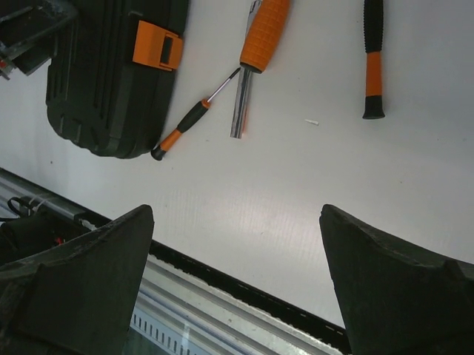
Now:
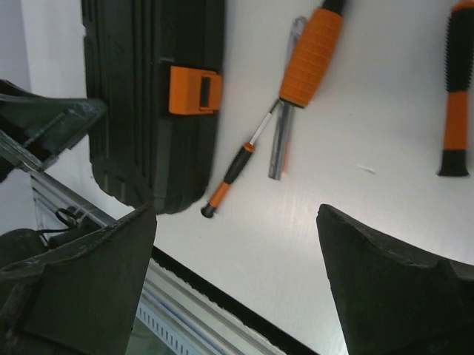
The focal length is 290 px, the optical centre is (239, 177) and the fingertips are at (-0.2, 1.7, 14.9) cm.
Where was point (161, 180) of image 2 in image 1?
[118, 121]
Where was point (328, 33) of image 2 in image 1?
[279, 9]
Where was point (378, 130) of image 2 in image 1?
[319, 89]
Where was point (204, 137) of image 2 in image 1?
[163, 92]
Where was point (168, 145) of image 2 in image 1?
[130, 91]
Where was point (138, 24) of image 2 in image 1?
out of view
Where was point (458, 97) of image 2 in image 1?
[374, 56]
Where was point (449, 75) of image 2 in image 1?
[366, 40]
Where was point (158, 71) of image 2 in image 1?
[126, 22]
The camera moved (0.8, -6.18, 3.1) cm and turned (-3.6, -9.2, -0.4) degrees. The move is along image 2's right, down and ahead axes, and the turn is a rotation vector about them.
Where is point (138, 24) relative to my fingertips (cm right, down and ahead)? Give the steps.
In image 1: out of view, so can't triangulate
Estimated depth: about 23.3 cm
Right of the camera = (x - centre x) * depth / focal length = (138 - 239) * 23.3 / 290 = -8.1 cm
Down from the camera = (y - centre y) * depth / focal length = (24 - 177) * 23.3 / 290 = -12.3 cm
From the fingertips = (right, down, depth) - fingertips = (-8.1, -12.3, 23.3) - (-0.2, 1.7, 14.9) = (-7.9, -14.0, 8.4) cm
Between the fingers? no
